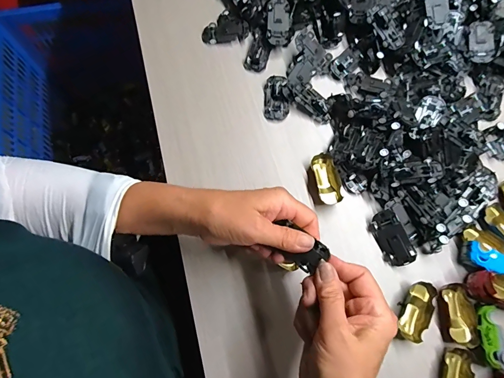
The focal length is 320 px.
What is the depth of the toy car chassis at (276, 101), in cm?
43.4
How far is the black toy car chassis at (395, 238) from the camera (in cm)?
38.5
